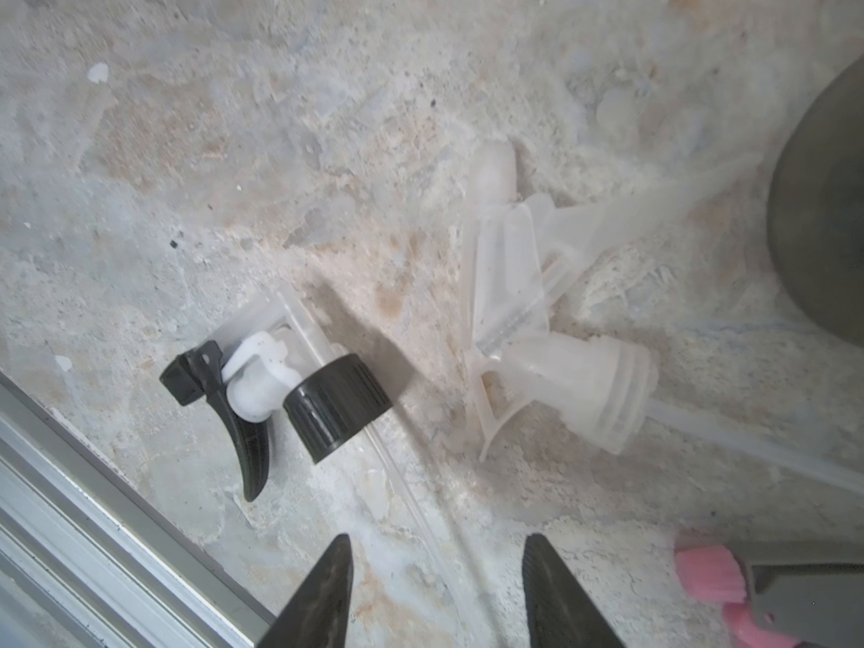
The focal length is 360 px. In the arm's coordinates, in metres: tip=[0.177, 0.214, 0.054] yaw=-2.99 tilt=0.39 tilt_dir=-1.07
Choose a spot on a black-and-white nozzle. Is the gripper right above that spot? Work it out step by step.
Black-and-white nozzle: pixel (282, 392)
Spot straight below the gripper: (456, 473)
Error right in the image ≈ -0.059 m
Error up in the image ≈ 0.032 m
Image right, in the arm's axes = (cos(yaw), sin(yaw)) = (cos(-2.99), sin(-2.99)) = (-0.989, -0.151)
Image up, in the arm's axes = (-sin(yaw), cos(yaw)) = (0.151, -0.989)
Move = error right × image right + error up × image up = -0.059 × (-0.989, -0.151) + 0.032 × (0.151, -0.989) = (0.063, -0.023) m
New position = tip + move = (0.177, 0.214) + (0.063, -0.023) = (0.240, 0.191) m
Distance to move = √(0.063² + (-0.023)²) = 0.067 m
Lined up (within 0.02 m)? 0.067 ≥ 0.02, so no
